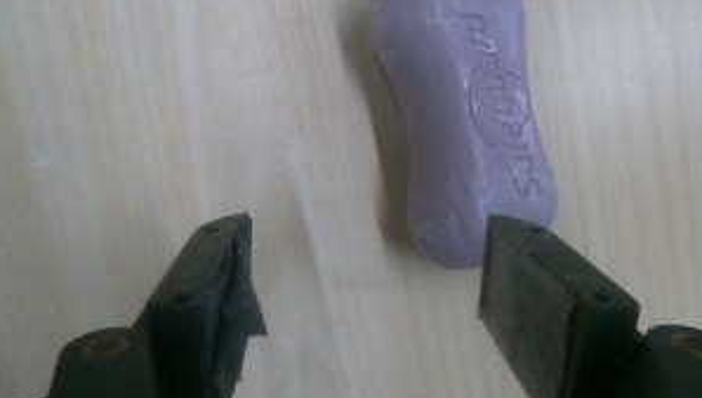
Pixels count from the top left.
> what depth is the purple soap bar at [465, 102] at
0.143 m.
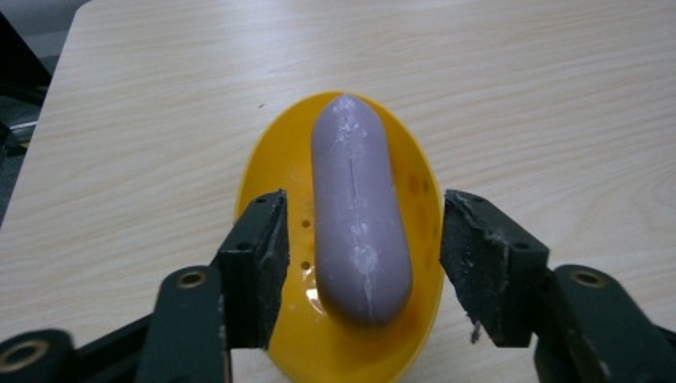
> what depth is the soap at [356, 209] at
0.119 m.
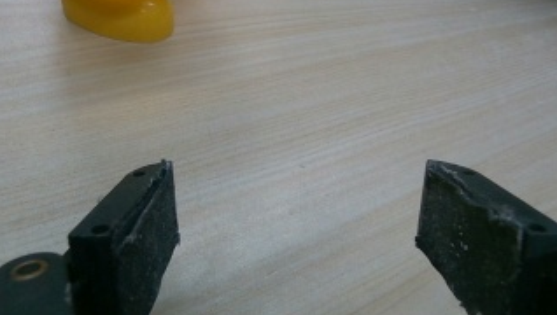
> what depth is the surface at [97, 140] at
0.137 m.
